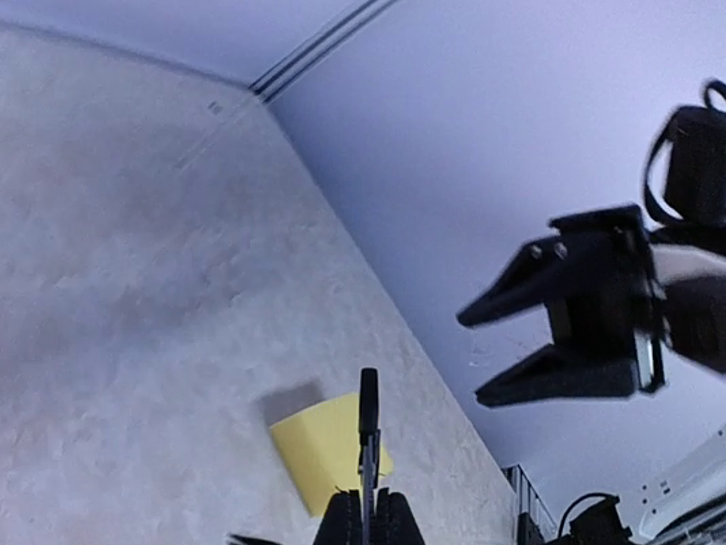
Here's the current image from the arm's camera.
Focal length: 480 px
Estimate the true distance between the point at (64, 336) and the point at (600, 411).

approximately 719 millimetres

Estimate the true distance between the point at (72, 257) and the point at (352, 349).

approximately 294 millimetres

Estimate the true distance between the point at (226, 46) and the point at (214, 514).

approximately 544 millimetres

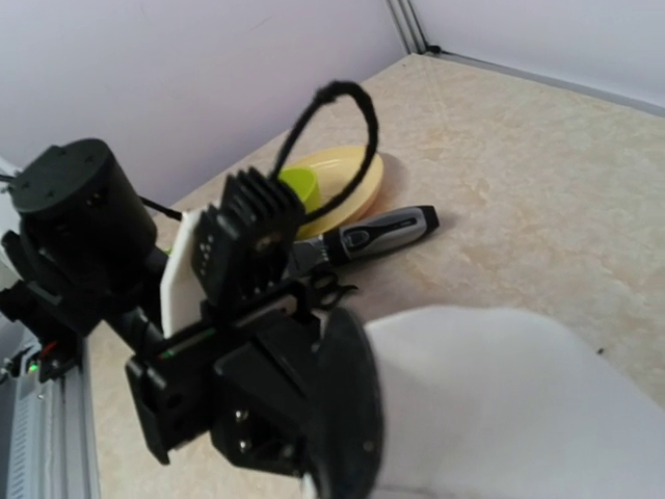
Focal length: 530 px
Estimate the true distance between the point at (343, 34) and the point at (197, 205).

approximately 416 millimetres

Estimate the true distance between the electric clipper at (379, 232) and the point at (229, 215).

approximately 356 millimetres

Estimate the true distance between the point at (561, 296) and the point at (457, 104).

approximately 401 millimetres

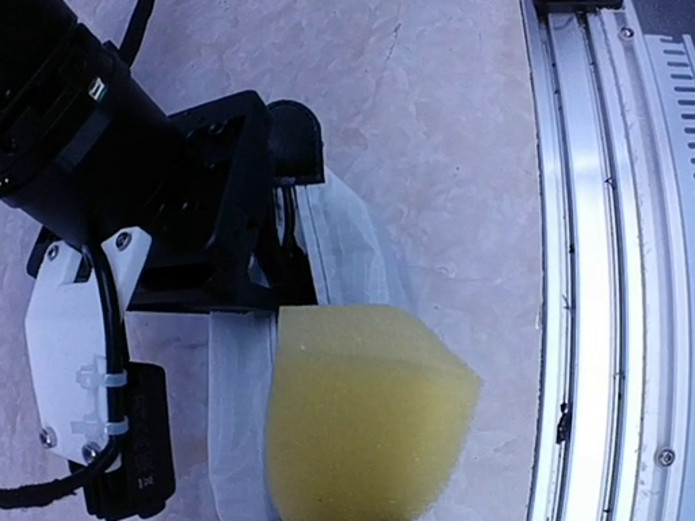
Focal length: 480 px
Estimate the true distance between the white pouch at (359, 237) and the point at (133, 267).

approximately 99 millimetres

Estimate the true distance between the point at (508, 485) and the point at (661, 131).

approximately 234 millimetres

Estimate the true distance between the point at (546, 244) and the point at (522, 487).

approximately 139 millimetres

